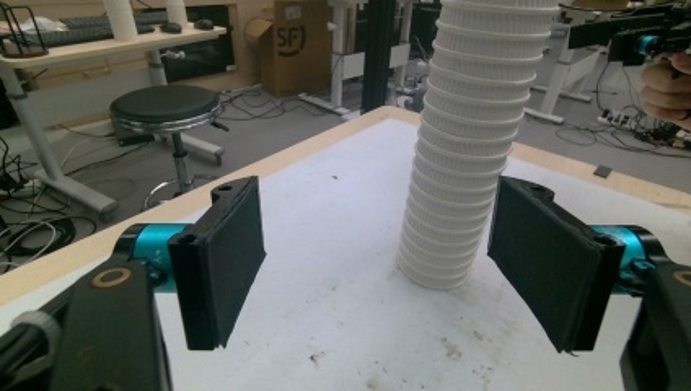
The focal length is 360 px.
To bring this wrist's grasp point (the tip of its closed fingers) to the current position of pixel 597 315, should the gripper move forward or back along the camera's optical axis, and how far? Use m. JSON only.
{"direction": "back", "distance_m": 0.043}

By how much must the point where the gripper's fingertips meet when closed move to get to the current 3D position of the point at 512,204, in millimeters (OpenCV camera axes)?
(36, -5, -18)

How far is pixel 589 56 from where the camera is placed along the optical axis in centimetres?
269.2

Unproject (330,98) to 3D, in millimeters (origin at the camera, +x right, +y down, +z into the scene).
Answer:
(-119, -726, 2660)

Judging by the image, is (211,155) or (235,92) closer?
(211,155)

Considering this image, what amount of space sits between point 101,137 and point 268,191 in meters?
2.057

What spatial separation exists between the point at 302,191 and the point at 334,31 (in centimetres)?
198.4

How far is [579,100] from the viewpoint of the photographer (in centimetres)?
296.4

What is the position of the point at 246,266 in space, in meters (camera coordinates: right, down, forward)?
(-0.023, 0.017, 0.083)

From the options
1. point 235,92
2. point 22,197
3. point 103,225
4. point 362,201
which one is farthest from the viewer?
point 235,92

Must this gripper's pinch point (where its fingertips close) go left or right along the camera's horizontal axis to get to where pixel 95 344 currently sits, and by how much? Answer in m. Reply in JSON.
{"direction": "left", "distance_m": 0.041}

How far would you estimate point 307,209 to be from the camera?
18.08 inches

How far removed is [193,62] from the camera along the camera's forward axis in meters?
2.555

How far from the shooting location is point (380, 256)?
0.391 meters

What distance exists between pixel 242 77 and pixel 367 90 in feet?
5.480

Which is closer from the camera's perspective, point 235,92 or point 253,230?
point 253,230

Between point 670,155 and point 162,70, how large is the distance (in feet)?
9.792

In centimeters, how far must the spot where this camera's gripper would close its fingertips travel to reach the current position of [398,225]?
33.1

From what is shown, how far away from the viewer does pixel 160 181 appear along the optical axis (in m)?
1.671

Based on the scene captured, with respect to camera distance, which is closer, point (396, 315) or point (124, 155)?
point (396, 315)

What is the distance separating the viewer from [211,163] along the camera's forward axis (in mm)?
1822

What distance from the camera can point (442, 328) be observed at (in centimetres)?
31.8

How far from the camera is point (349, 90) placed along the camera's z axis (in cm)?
281.2

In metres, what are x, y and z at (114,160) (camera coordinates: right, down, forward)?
(-1.207, -0.181, 1.837)

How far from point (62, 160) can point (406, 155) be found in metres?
1.988

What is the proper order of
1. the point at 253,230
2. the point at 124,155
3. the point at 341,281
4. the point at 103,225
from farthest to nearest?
1. the point at 124,155
2. the point at 103,225
3. the point at 341,281
4. the point at 253,230

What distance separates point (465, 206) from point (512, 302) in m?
0.124
